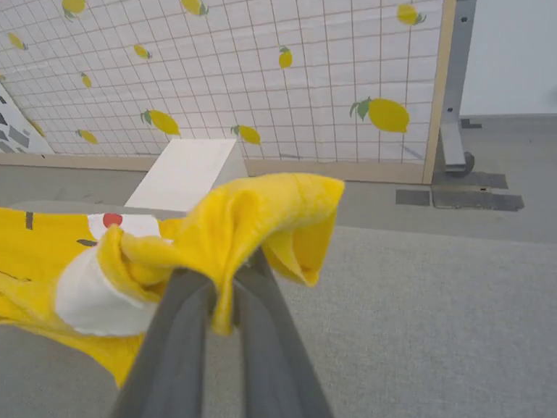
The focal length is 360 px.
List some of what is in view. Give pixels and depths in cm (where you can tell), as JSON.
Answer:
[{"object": "lemon-patterned tiled panel", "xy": [253, 51], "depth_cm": 76.6}, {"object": "bunched yellow sleeve", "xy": [246, 217]}]

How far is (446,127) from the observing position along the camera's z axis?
953 millimetres

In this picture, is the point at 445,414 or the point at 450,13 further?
the point at 450,13

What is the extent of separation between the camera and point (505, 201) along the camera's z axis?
871mm

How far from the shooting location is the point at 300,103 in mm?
840

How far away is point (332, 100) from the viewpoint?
817 millimetres

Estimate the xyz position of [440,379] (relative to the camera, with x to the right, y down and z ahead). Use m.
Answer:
(0.122, 0.131, 0.309)

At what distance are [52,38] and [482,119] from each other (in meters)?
1.145

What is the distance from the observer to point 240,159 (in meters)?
0.991

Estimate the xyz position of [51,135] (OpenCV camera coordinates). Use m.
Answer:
(-0.813, -0.262, 1.155)

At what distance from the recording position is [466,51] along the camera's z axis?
0.842m

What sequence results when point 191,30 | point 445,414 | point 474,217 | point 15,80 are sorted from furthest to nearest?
1. point 15,80
2. point 474,217
3. point 191,30
4. point 445,414

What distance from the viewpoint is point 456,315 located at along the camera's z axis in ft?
1.131

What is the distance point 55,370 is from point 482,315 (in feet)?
1.339

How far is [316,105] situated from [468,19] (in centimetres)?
34.7

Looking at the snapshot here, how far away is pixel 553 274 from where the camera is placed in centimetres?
36.6

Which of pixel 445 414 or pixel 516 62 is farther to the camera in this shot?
pixel 516 62

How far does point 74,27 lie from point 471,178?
3.408ft
